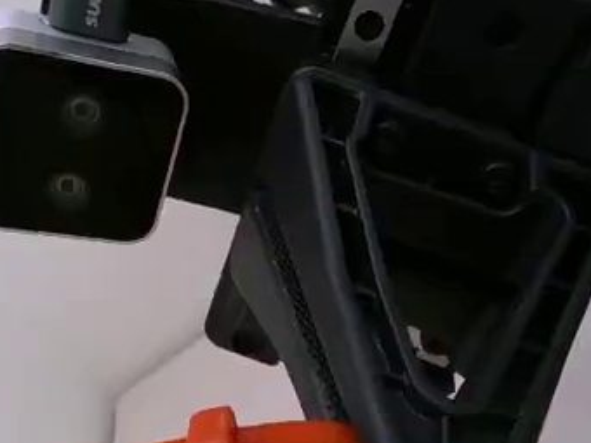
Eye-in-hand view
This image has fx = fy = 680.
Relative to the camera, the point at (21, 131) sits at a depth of 137mm.
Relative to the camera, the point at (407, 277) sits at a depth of 131mm.
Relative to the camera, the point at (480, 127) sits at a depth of 131mm.
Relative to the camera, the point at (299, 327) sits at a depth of 104mm.
